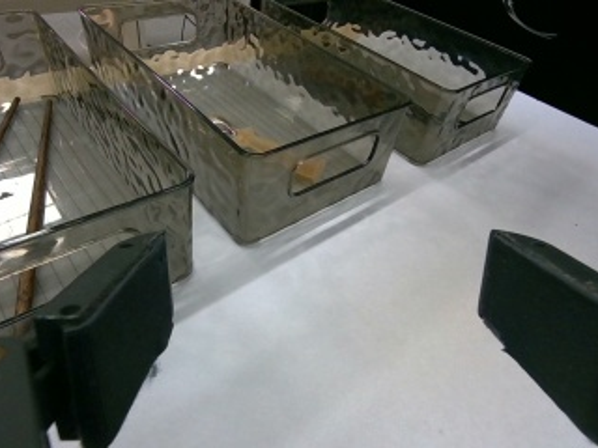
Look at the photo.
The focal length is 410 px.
Please tell me whether the spot at pixel [449, 34] or the spot at pixel [492, 204] is farther from the camera.
The spot at pixel [449, 34].
How long would a straight line from the spot at pixel [436, 394] to the spot at pixel [412, 25] be?
43.2 cm.
Let me know the depth of the spot at pixel [350, 176].
31.0 cm.
So how much further back is the spot at pixel [479, 331] than the spot at pixel [436, 394], then?
3.4 cm.
